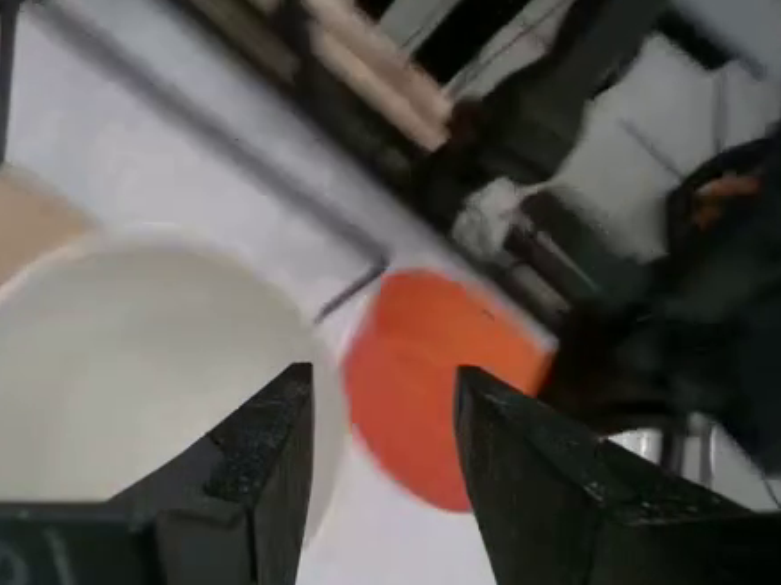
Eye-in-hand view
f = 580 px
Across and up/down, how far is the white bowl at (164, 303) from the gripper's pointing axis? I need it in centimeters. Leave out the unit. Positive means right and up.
[-9, -4]
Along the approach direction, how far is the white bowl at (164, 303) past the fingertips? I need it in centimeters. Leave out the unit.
15
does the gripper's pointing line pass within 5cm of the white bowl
No.
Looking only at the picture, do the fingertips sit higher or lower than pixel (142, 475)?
Higher.
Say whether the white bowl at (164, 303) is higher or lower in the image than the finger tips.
Higher.
